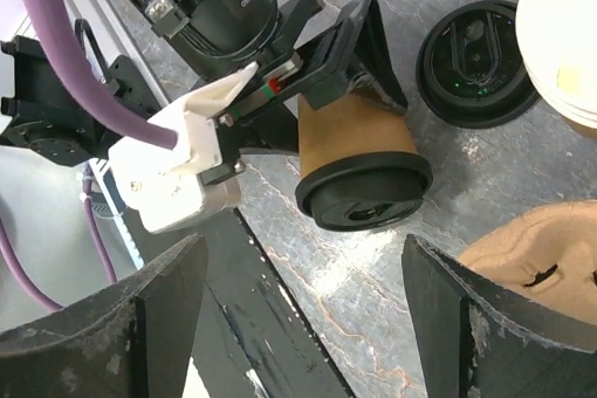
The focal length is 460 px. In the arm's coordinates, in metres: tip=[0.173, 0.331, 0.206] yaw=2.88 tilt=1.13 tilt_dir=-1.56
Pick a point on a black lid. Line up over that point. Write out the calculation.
Black lid: at (474, 84)
Going straight down, the gripper lands at: (444, 258)
Gap right in the image ≈ 0.032 m
Gap up in the image ≈ 0.113 m
Image right, in the arm's axes = (cos(yaw), sin(yaw)) = (cos(2.88), sin(2.88)) = (-0.966, 0.259)
Image up, in the arm's axes = (-sin(yaw), cos(yaw)) = (-0.259, -0.966)
Move = gap right * image right + gap up * image up = 0.032 * (-0.966, 0.259) + 0.113 * (-0.259, -0.966) = (-0.060, -0.101) m
Goal = tip + move = (0.173, 0.331) + (-0.060, -0.101) = (0.113, 0.230) m
Length of the move = sqrt((-0.060)^2 + (-0.101)^2) = 0.117 m
Already lined up (within 0.02 m)? 0.117 >= 0.02, so no
